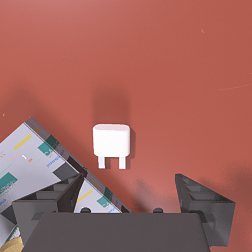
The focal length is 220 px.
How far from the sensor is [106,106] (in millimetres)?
230

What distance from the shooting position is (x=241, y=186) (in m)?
0.257

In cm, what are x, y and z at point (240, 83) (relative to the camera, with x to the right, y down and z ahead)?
(11.3, -4.2, 21.3)

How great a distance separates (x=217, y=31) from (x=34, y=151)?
0.211m

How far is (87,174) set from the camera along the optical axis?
25.1 centimetres

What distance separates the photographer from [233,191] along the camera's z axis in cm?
26.0

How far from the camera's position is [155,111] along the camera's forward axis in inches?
9.00

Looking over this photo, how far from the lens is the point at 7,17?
20.4cm

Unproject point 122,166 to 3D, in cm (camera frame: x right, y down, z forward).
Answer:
(-0.4, 4.3, 24.1)

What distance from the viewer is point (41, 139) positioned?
0.228 meters

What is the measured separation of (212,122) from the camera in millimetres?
230

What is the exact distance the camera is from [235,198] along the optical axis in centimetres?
26.3

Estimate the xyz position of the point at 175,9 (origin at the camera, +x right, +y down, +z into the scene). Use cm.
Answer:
(4.4, -10.2, 19.3)
